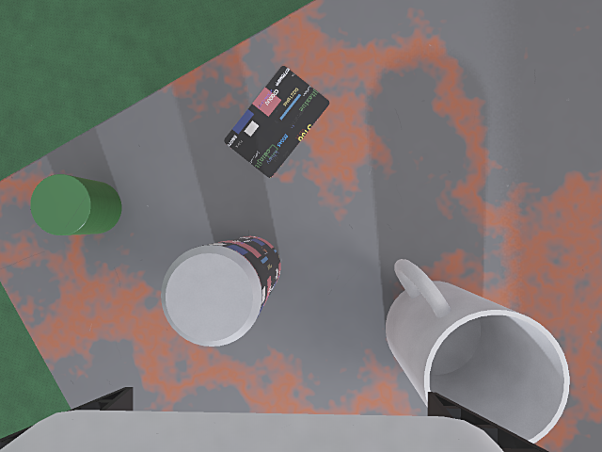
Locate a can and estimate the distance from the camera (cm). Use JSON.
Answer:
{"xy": [219, 289], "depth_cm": 18.1}

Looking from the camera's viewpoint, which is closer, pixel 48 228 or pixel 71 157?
pixel 48 228

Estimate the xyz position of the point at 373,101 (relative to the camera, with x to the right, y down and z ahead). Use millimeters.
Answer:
(64, -110, 311)

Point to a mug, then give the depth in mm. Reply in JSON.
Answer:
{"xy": [477, 354], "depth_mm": 302}

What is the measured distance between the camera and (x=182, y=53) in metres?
1.143

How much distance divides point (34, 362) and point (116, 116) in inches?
48.38

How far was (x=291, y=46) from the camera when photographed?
31.3 centimetres

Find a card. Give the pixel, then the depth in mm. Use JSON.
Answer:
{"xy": [277, 121], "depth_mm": 312}

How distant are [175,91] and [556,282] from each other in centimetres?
37.4

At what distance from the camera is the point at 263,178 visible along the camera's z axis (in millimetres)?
314

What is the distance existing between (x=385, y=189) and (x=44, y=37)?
4.482 feet

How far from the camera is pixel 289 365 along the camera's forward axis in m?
0.315

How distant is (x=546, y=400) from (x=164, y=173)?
328 mm

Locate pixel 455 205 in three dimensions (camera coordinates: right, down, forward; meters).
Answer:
(0.136, -0.018, 0.311)

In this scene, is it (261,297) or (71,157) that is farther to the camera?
(71,157)

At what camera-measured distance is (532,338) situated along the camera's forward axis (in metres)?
0.228

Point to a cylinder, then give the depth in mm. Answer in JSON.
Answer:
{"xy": [74, 205], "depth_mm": 271}

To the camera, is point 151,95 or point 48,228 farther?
point 151,95

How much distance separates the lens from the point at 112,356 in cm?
31.8

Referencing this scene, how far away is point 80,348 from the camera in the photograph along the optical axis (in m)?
0.319

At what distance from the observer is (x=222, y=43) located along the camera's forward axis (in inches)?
44.88
